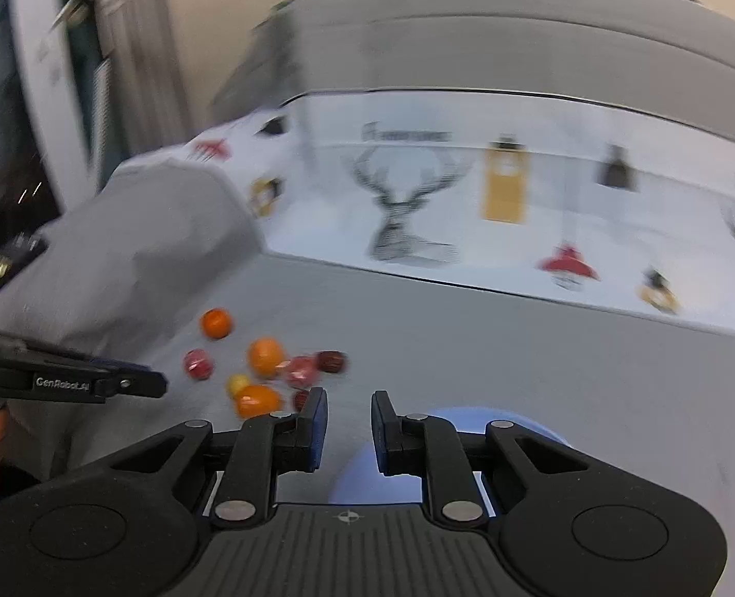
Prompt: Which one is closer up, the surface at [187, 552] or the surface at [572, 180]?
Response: The surface at [187, 552].

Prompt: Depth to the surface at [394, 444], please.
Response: 3.7 inches.

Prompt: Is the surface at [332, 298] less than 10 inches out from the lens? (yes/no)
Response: No.

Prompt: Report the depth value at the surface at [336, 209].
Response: 24.3 inches.

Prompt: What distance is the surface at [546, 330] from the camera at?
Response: 15.7 inches.

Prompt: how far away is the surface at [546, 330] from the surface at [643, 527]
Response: 15.2 inches.

